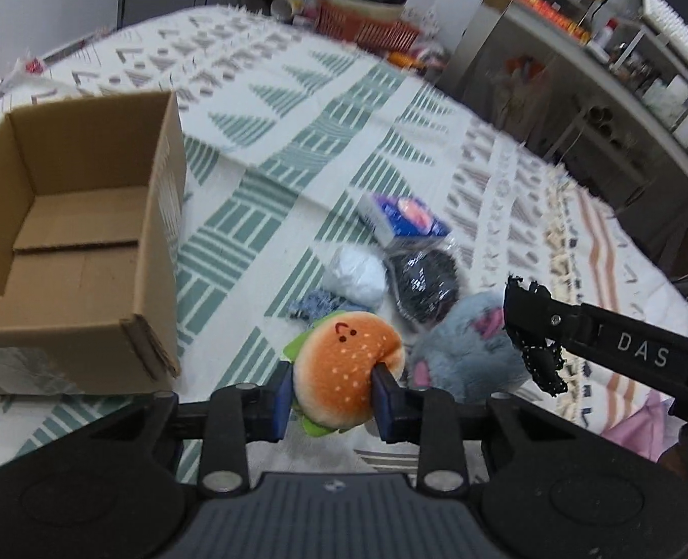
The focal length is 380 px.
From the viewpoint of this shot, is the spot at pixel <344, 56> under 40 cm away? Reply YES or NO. NO
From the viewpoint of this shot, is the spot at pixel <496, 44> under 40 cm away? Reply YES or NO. NO
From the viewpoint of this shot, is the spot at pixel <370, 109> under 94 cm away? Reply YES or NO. YES
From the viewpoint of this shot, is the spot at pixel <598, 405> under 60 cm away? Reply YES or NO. YES
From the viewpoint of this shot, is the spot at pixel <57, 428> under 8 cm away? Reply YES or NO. NO
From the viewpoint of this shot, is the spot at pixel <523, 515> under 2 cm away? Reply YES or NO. NO
